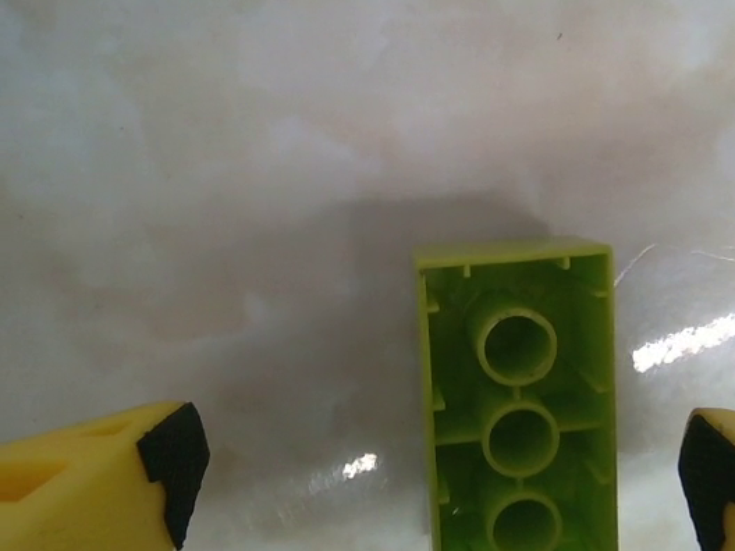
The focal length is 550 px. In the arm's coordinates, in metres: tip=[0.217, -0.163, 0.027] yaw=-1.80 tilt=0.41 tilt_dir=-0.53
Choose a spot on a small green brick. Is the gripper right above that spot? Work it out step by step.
Small green brick: pixel (515, 315)
Spot straight below the gripper: (440, 432)
Offset right in the image ≈ 0.011 m
Offset up in the image ≈ 0.021 m
Image right, in the arm's axes = (cos(yaw), sin(yaw)) = (cos(-1.80), sin(-1.80)) = (-0.227, -0.974)
Image up, in the arm's axes = (-sin(yaw), cos(yaw)) = (0.974, -0.227)
Move = offset right × image right + offset up × image up = 0.011 × (-0.227, -0.974) + 0.021 × (0.974, -0.227) = (0.018, -0.015) m
New position = tip + move = (0.217, -0.163) + (0.018, -0.015) = (0.235, -0.178) m
Distance to move = √(0.018² + (-0.015)²) = 0.023 m
Lined up (within 0.02 m)? 0.023 ≥ 0.02, so no
